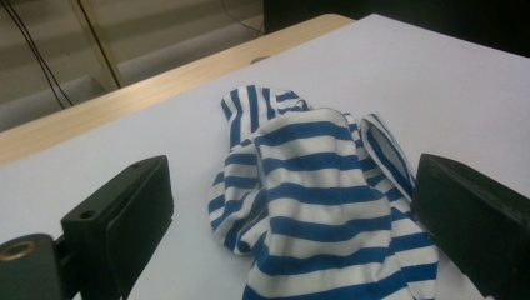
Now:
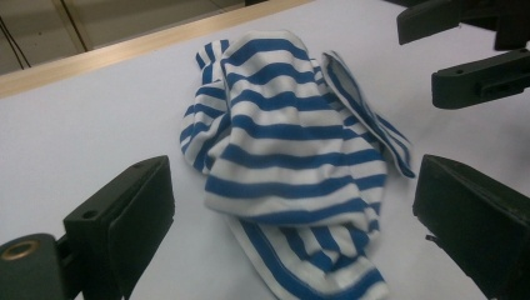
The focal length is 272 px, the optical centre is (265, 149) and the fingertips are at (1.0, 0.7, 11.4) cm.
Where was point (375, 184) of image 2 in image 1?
[427, 276]
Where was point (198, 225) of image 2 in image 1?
out of view
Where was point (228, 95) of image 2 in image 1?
[262, 176]
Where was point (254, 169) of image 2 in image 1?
[295, 275]
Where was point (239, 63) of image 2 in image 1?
[275, 143]
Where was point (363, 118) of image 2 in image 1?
[408, 192]
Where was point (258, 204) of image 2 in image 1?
out of view
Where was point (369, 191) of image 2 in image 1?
[420, 284]
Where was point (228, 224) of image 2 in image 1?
out of view
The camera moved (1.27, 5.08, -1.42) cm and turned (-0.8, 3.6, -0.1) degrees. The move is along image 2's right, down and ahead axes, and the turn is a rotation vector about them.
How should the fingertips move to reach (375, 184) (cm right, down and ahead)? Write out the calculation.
Match in image 1: (427, 276)
Lens distortion: small
Corrected for the turn = (427, 276) rotated by (0.8, -3.6, 0.1) degrees = (404, 267)
Shift in y = 267 - 184 = 83 px
Pixels from centre = 267 - 149 = 118 px
Depth = (focal length * move down - pixels from centre * move ahead) / shift = (272 * 5.08 - 118 * (-1.42)) / 83 = (1381.76 - (-167.56)) / 83 = 1549.32 / 83 = 18.7 cm
Right of the camera = (x - centre x) * depth / focal length = (375 - 265) * 18.7 / 272 = 7.6 cm
Down from the camera = (y - centre y) * depth / focal length = (184 - 149) * 18.7 / 272 = 2.4 cm
From the fingertips = (right, down, depth) - fingertips = (7.6, 2.4, 18.7) - (1.0, 0.7, 11.4) = (6.6, 1.7, 7.3) cm
Would the fingertips close on that exact spot? no
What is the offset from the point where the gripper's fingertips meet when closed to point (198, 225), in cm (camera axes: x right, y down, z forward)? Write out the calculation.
Match in image 1: out of view, so can't triangulate
Depth by eye ~ 17.3 cm
Right of the camera = (x - centre x) * depth / focal length = (198 - 265) * 17.3 / 272 = -4.3 cm
Down from the camera = (y - centre y) * depth / focal length = (225 - 149) * 17.3 / 272 = 4.8 cm
From the fingertips = (right, down, depth) - fingertips = (-4.3, 4.8, 17.3) - (1.0, 0.7, 11.4) = (-5.3, 4.1, 5.9) cm
Would the fingertips close on that exact spot? no
